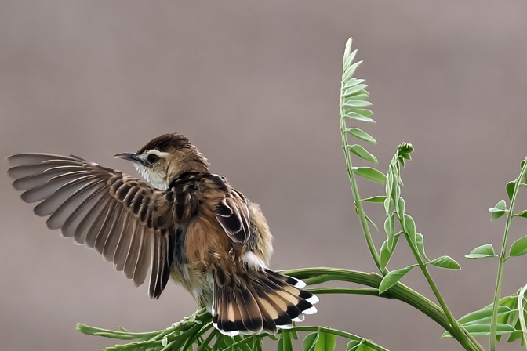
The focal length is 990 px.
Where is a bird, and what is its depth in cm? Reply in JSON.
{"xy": [169, 229], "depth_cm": 25.8}
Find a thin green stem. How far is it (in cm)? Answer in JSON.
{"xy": [508, 225], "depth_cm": 20.3}
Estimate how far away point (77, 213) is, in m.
0.259
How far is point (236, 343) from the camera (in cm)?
20.8
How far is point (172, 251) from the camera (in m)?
0.257
